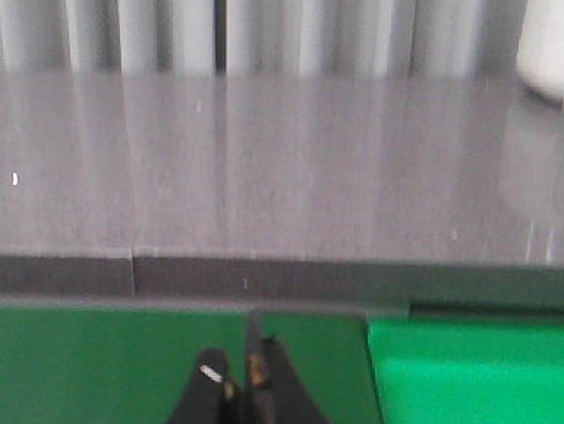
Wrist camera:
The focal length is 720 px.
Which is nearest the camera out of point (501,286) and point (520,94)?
point (501,286)

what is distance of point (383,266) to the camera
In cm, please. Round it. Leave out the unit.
57

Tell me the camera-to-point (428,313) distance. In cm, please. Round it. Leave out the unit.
61

